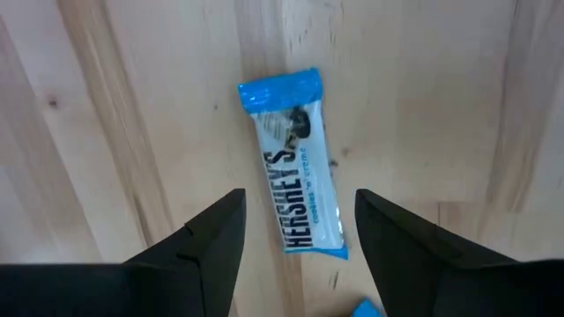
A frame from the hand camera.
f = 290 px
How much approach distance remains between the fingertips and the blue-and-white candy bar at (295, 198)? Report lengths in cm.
2.0 cm.
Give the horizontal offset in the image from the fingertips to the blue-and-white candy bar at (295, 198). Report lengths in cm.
Left 0.4 cm.
